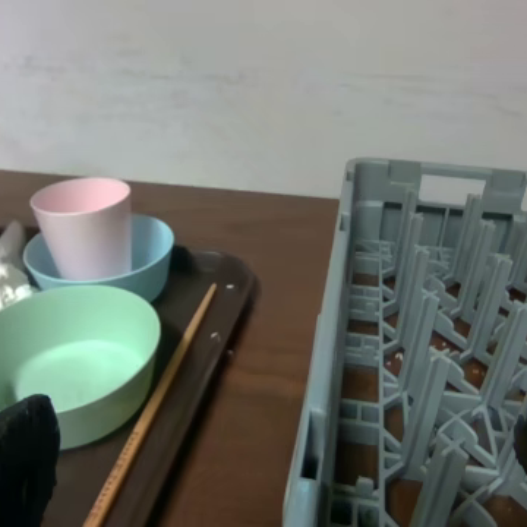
nearest to tool tip (the mint-green bowl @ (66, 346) vs the chopstick): The chopstick.
